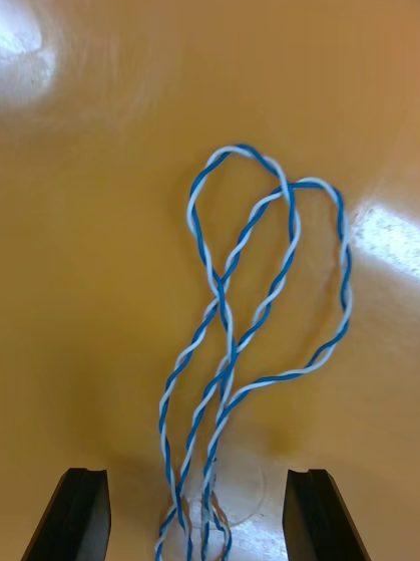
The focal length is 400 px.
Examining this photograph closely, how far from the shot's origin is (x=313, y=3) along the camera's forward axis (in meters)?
0.085

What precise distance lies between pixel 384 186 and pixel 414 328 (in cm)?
3.8

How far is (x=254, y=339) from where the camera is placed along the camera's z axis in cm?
10.3

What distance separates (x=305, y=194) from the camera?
0.095 metres

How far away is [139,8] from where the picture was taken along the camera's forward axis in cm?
8.4

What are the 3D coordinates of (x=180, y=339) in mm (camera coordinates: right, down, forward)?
(-8, 15, 103)

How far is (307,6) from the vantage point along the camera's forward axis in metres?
0.086

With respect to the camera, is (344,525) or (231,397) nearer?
(344,525)

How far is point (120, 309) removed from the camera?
0.100 m

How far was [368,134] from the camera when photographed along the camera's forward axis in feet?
0.302

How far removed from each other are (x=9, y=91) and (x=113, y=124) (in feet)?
0.079

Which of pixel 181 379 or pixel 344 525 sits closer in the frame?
pixel 344 525

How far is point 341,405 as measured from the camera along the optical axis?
0.109 meters

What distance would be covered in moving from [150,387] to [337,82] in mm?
87

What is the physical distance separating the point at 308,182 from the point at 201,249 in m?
0.029

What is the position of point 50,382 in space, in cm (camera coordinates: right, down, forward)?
(-4.3, 2.8, 10.5)

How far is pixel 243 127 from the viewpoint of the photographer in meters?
0.091

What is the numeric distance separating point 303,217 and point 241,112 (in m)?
0.028

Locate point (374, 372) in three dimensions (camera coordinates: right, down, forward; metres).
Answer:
(0.044, 0.025, 0.107)

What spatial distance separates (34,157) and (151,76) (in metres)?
0.032
